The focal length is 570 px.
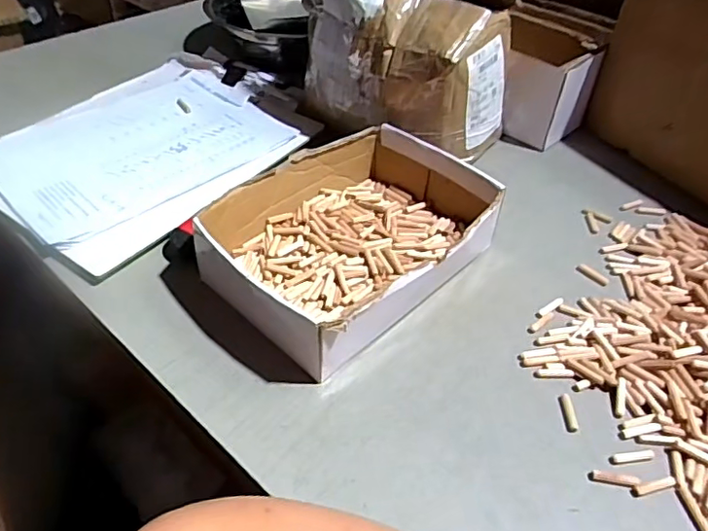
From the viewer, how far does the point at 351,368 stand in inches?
17.22

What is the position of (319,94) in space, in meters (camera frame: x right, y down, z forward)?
(-0.040, -0.199, 0.653)

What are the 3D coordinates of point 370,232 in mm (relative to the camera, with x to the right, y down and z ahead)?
(15, -31, 533)

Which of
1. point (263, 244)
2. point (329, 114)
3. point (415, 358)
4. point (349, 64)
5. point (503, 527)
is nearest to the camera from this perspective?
point (503, 527)

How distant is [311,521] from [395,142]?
1.273ft

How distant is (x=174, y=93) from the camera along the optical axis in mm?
714

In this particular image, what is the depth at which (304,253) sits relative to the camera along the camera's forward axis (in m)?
0.51

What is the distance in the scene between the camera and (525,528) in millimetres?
358

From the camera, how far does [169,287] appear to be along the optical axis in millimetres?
494

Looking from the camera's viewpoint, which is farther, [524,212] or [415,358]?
[524,212]

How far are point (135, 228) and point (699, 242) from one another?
1.774 feet

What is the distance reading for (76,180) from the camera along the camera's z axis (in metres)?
0.57

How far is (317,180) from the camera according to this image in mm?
570

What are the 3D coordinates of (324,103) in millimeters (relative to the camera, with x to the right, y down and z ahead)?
(-35, -188, 650)

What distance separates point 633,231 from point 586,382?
0.22 metres

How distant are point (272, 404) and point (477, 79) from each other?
38.7 centimetres

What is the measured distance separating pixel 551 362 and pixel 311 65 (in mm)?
422

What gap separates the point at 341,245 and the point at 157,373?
192mm

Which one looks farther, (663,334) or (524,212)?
(524,212)

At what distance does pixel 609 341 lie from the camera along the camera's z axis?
45.2 centimetres

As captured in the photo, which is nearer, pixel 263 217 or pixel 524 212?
pixel 263 217

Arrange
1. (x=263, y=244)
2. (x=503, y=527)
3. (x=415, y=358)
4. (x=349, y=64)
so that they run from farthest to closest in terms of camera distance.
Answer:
1. (x=349, y=64)
2. (x=263, y=244)
3. (x=415, y=358)
4. (x=503, y=527)

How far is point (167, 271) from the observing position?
1.654ft
